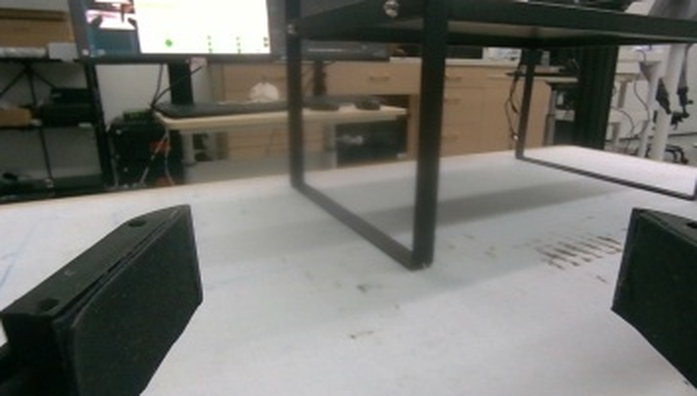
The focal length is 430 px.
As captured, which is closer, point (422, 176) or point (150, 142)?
point (422, 176)

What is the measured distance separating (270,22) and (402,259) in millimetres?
1518

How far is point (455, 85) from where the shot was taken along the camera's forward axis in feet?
9.37

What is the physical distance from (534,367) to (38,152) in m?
3.22

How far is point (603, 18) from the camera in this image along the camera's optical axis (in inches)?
10.47

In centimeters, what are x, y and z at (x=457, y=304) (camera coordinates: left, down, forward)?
(-5.4, 5.3, 21.1)

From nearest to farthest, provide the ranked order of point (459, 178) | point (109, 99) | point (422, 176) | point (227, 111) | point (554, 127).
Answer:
point (422, 176)
point (459, 178)
point (227, 111)
point (554, 127)
point (109, 99)

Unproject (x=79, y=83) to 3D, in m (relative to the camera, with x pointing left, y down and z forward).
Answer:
(1.680, -0.716, 2.700)

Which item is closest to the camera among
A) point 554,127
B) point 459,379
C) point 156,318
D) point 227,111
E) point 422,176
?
point 156,318

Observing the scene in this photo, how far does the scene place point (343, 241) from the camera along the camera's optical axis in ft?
0.95

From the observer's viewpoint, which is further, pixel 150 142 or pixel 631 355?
pixel 150 142

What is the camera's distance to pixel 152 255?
0.08m

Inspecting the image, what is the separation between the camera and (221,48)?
4.856 feet

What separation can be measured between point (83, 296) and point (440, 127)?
190mm

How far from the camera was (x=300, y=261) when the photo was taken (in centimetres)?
26.0

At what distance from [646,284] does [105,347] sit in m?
0.10

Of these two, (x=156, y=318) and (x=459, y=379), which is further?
(x=459, y=379)

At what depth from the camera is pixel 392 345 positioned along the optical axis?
0.18m

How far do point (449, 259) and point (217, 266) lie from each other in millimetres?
138

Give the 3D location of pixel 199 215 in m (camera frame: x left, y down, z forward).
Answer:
(0.116, 0.014, 0.338)

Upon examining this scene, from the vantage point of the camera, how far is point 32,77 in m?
2.61

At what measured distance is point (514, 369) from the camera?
166 millimetres

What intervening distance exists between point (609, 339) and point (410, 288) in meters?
0.09
